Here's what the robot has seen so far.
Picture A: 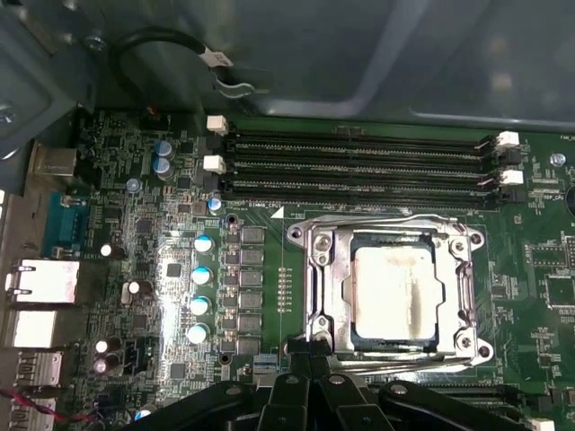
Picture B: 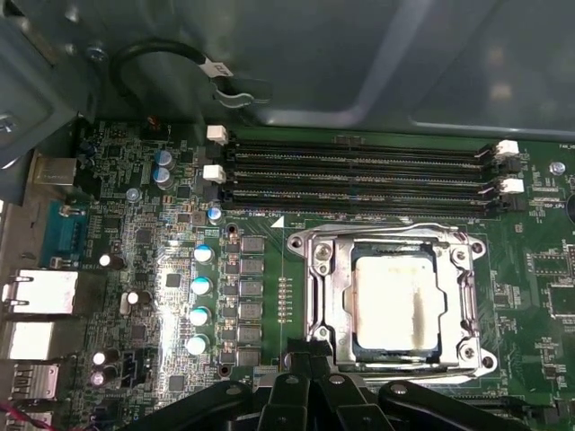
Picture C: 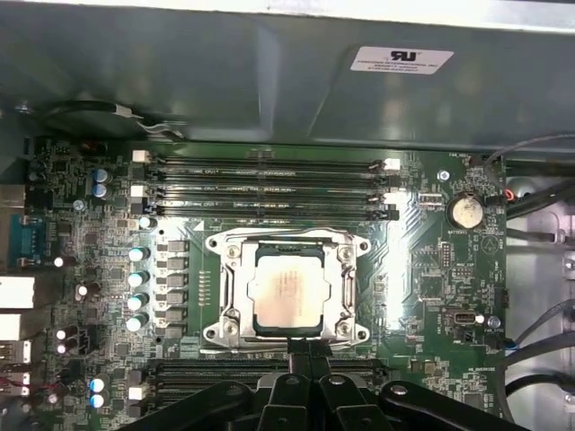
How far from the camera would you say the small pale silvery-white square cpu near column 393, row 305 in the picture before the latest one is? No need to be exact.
approximately 7 inches
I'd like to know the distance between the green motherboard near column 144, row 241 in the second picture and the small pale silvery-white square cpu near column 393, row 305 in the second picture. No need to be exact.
approximately 5 inches
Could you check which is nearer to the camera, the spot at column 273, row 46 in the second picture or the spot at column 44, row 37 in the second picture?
the spot at column 44, row 37 in the second picture
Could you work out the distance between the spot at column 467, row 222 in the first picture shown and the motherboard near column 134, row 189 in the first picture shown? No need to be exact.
approximately 7 inches
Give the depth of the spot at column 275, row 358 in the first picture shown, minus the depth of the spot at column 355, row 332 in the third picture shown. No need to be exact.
-2 inches
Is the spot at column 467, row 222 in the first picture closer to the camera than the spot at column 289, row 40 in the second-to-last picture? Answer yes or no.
no
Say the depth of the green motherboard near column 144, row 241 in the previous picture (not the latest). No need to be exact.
approximately 7 inches
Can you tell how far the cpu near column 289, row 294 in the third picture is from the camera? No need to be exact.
approximately 9 inches
